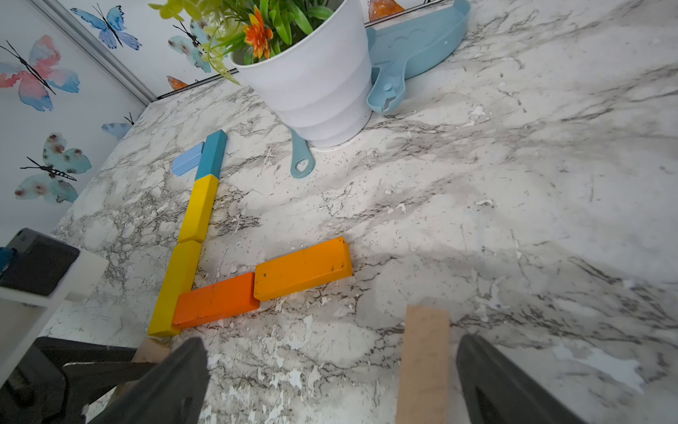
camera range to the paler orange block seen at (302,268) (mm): 222
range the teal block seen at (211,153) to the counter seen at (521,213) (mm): 371
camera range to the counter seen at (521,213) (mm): 191
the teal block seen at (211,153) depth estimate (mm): 375
